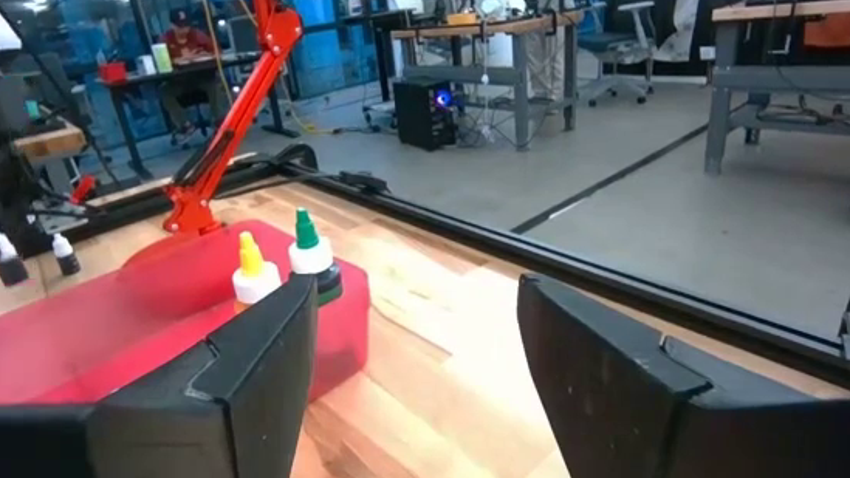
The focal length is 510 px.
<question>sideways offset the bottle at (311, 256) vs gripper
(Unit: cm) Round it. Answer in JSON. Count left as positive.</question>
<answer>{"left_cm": 5}</answer>
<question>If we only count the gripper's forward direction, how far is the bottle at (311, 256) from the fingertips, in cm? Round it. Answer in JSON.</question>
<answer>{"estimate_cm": 19}</answer>
